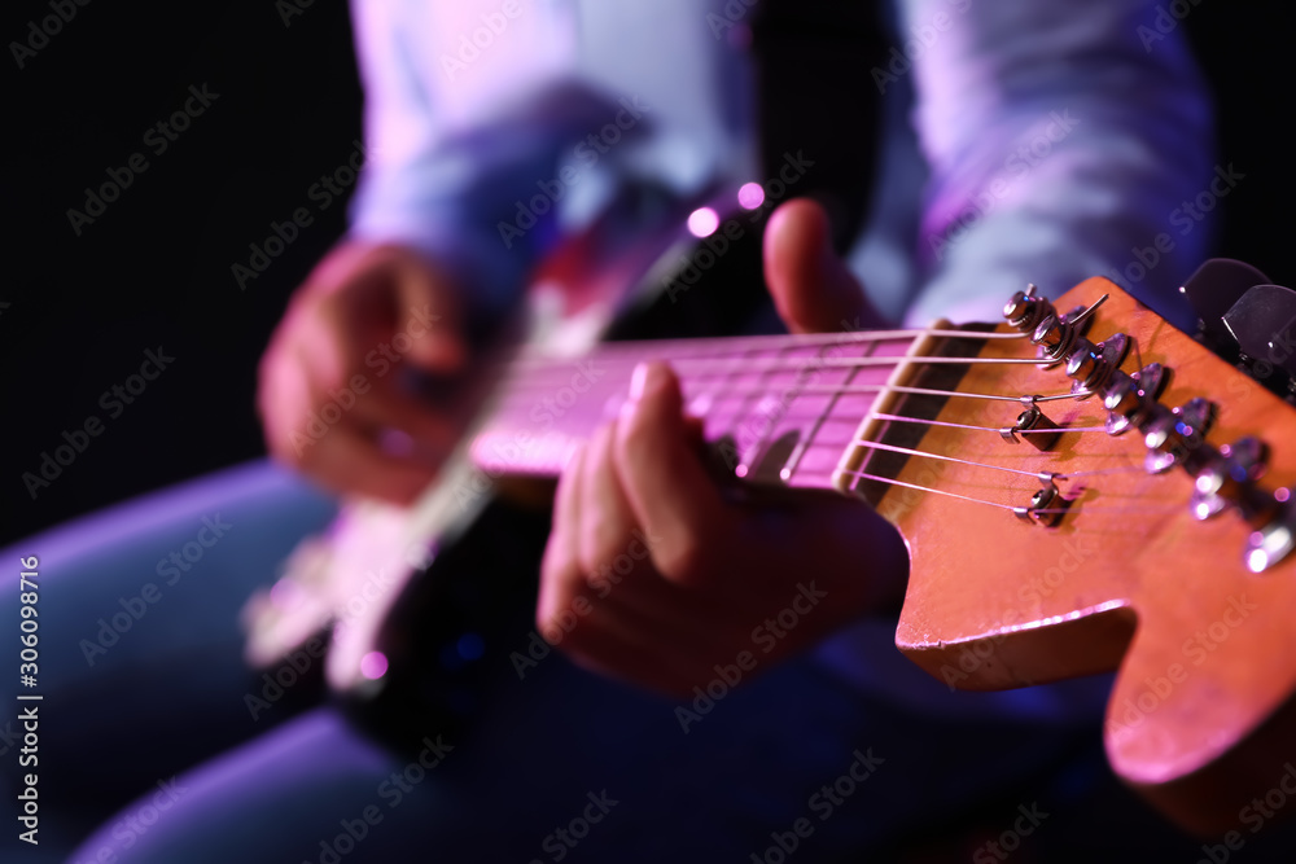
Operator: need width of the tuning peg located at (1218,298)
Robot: 18 mm
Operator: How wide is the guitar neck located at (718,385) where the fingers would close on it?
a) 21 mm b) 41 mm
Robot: b
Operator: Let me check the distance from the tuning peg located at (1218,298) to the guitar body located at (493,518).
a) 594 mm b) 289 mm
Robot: b
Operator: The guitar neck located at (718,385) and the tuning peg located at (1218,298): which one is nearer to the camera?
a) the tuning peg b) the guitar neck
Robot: a
